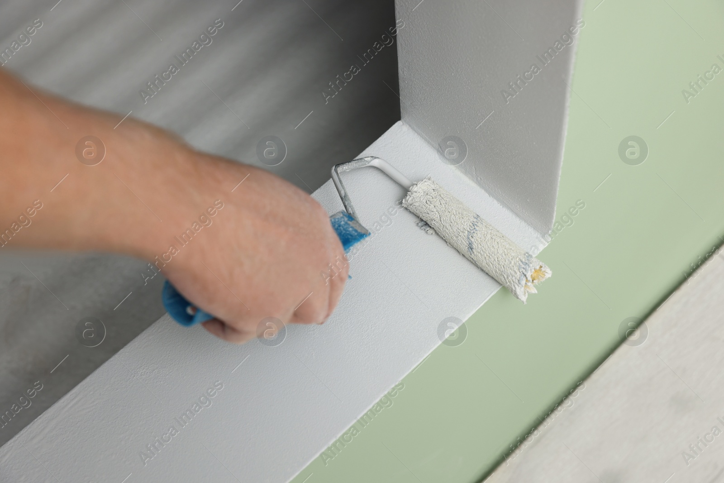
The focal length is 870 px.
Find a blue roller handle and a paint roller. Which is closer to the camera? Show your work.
Blue roller handle: at (199, 316), depth ~ 48.5 cm
Paint roller: at (432, 220), depth ~ 54.8 cm
Compare the depths: 48.5 < 54.8
Closer: blue roller handle
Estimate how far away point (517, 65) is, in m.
0.472
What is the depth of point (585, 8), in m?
0.424
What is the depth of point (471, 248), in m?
0.535
